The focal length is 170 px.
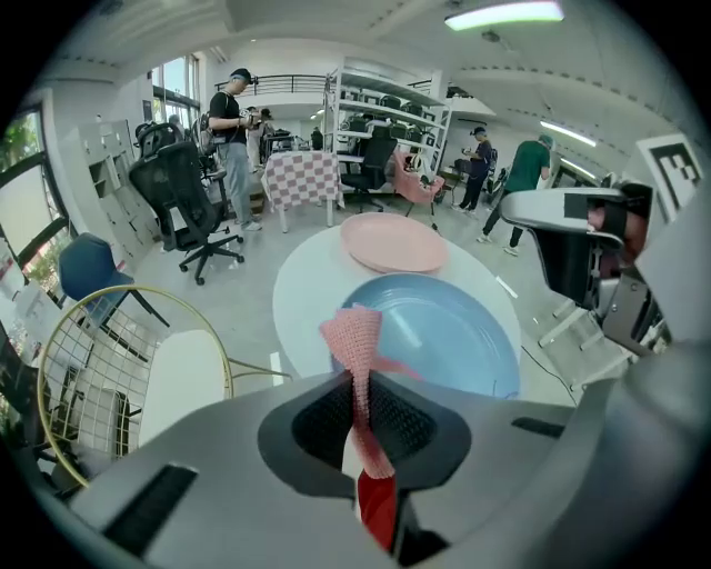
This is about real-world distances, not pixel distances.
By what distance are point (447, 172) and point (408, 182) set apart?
1363 mm

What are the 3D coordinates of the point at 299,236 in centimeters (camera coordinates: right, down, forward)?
(-62.2, -55.1, 165.5)

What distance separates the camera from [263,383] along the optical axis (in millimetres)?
766

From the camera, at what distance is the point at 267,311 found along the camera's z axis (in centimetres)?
105.7

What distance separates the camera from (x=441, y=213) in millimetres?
2536

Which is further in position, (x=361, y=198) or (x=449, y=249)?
(x=361, y=198)

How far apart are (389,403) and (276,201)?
176.5 cm

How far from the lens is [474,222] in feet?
8.372

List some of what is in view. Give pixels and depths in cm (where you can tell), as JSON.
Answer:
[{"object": "cloth", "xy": [356, 338]}, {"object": "blue plate", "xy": [444, 333], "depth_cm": 23.7}]

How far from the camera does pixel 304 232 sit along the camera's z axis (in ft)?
5.605

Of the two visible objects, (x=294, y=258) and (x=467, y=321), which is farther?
(x=294, y=258)

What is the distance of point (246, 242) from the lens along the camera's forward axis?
4.938 feet

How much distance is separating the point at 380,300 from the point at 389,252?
0.159 meters

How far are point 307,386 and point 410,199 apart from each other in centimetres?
257.5

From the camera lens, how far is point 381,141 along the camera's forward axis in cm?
174.6

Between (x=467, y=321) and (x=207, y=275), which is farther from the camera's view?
(x=207, y=275)

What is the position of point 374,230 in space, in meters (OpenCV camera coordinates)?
(0.041, -0.150, 0.417)

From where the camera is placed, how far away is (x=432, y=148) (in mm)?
2267
